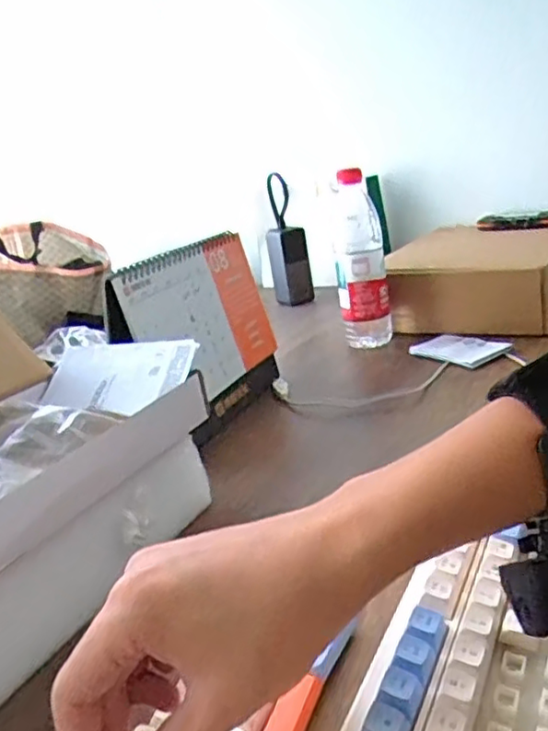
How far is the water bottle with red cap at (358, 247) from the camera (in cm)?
83.8
